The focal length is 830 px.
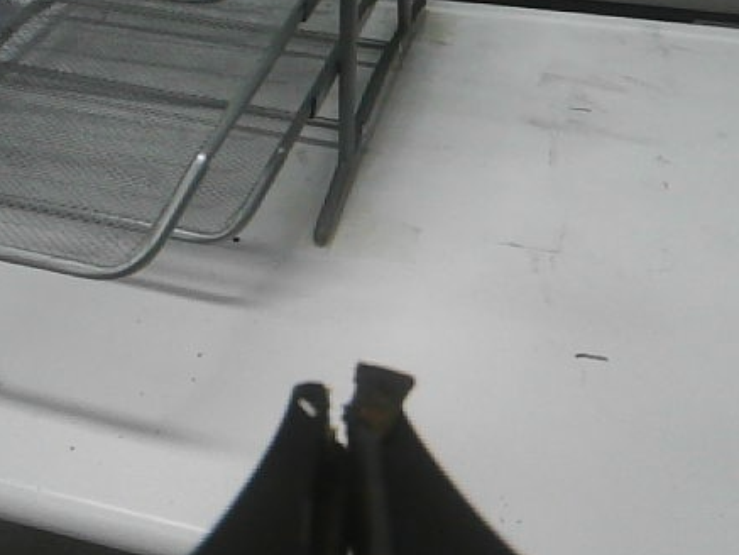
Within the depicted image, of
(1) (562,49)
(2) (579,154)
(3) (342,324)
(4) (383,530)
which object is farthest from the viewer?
(1) (562,49)

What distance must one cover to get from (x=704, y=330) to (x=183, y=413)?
10.18 inches

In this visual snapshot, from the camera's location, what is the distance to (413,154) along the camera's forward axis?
52.7 cm

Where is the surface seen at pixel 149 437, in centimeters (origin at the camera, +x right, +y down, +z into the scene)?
(-9.9, 7.2, 37.9)

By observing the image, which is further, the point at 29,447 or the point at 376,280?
the point at 376,280

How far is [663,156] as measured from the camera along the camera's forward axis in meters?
0.527

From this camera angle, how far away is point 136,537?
0.352 m

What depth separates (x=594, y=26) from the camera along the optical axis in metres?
0.635

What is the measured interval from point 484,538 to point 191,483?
307 millimetres

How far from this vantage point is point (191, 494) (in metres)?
0.361

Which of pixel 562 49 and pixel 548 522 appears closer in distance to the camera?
pixel 548 522

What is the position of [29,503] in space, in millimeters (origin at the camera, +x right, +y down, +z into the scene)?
(-146, 96, 361)

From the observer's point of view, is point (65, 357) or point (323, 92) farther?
point (323, 92)

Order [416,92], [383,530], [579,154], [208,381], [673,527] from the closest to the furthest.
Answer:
[383,530] < [673,527] < [208,381] < [579,154] < [416,92]

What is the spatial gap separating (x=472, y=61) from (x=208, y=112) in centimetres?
19.9

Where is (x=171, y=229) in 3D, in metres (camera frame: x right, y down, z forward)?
(-0.079, -0.019, 0.328)

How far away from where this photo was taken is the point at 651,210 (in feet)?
1.615

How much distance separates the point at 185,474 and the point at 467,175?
0.826 feet

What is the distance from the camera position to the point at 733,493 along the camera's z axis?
0.368 meters

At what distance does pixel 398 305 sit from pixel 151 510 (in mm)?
158

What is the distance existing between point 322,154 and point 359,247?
0.087m

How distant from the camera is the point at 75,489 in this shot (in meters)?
0.362

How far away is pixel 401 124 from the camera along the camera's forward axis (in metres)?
0.549
